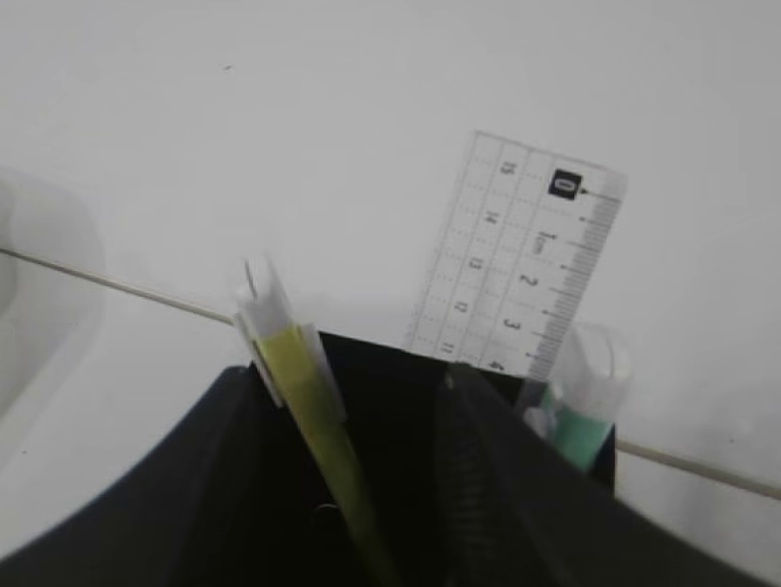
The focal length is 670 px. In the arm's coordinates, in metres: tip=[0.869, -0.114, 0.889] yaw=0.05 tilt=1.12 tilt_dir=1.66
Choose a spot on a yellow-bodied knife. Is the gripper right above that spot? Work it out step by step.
Yellow-bodied knife: at (314, 407)
Going straight down, the gripper lands at: (354, 462)
Error right in the image ≈ -0.008 m
Error up in the image ≈ 0.005 m
Image right, in the arm's axes = (cos(yaw), sin(yaw)) = (cos(0.05), sin(0.05)) = (0.999, 0.050)
Image up, in the arm's axes = (-sin(yaw), cos(yaw)) = (-0.050, 0.999)
Move = error right × image right + error up × image up = -0.008 × (0.999, 0.050) + 0.005 × (-0.050, 0.999) = (-0.008, 0.005) m
New position = tip + move = (0.869, -0.114) + (-0.008, 0.005) = (0.861, -0.109) m
Length of the move = √((-0.008)² + 0.005²) = 0.009 m
Lined up (within 0.02 m)? 0.009 < 0.02, so yes
